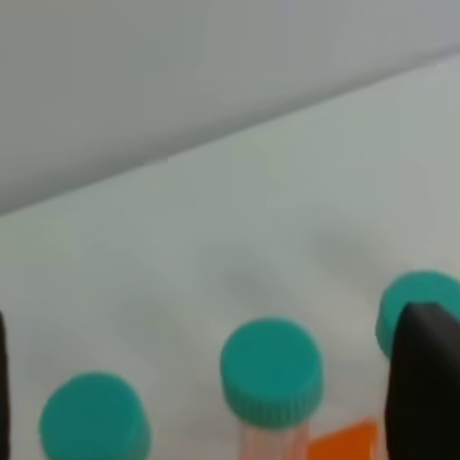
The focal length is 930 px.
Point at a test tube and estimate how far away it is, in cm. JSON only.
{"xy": [95, 431], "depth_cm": 17.2}
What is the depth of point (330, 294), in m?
0.362
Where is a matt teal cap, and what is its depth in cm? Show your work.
Position in the image: (271, 358)
Endpoints: (267, 318), (276, 427)
Size in pixels = sqrt((276 - 267)^2 + (427 - 318)^2) = 109 px
Actual size ≈ 2.2 cm
Depth = focal length * actual size / size in pixels = 930 * 2.2 / 109 = 18.8 cm
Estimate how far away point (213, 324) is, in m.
0.354
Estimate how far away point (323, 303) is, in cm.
35.8
